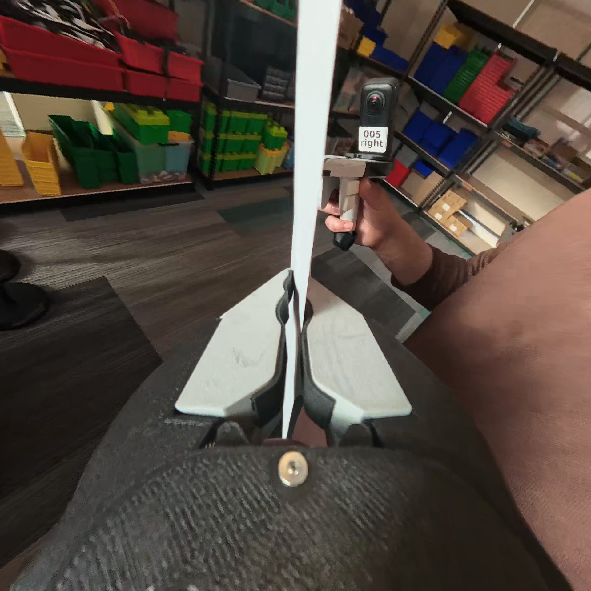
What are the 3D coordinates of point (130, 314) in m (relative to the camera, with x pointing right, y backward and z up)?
(-0.859, -1.289, -0.100)

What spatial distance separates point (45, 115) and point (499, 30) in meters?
4.13

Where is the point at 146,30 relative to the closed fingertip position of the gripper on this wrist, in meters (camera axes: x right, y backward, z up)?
(-0.810, -1.192, 1.421)

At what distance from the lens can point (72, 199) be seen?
1.56 m

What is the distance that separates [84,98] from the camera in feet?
3.94

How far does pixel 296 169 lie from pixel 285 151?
2798 millimetres

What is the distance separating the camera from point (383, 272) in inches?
94.20

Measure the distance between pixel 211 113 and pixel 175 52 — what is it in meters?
0.49

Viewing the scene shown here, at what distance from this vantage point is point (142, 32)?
4.379ft

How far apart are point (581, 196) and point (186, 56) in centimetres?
179.0

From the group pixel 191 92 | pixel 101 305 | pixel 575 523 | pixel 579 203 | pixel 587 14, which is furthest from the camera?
pixel 587 14

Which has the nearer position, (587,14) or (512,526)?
(512,526)

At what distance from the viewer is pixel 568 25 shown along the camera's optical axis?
2573 mm

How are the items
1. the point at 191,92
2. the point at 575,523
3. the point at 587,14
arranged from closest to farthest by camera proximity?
1. the point at 575,523
2. the point at 191,92
3. the point at 587,14

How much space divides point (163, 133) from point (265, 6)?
0.96 metres

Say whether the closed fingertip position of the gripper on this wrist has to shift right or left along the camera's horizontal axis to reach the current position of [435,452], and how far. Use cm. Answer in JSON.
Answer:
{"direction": "right", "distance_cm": 3.2}

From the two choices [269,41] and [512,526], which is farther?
[269,41]

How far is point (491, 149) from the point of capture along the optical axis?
325.4cm

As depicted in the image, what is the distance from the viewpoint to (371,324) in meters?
0.09

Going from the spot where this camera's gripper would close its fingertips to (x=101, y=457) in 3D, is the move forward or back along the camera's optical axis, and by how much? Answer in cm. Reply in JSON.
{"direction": "back", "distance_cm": 9.7}

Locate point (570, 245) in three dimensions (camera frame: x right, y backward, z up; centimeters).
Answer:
(26.2, -23.6, 4.8)

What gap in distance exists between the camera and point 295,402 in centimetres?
16.1

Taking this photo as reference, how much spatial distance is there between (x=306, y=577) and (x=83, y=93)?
6.011 ft

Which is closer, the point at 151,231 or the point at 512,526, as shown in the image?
the point at 512,526

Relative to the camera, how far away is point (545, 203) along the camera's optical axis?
3133mm

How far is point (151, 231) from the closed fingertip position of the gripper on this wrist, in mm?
1839

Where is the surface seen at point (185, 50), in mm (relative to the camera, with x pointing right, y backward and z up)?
(-582, -1311, 1293)
